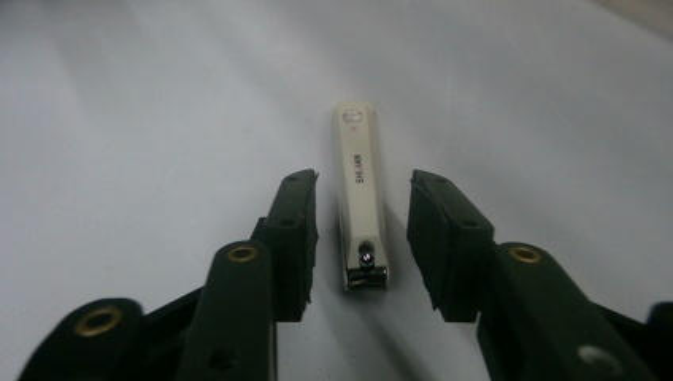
1. Measure the width of the nail clipper from the image. Answer in a sentence.
It's about 1.4 cm across.
2. What is the depth value of the nail clipper? Tell me briefly.
11.0 cm from the camera.
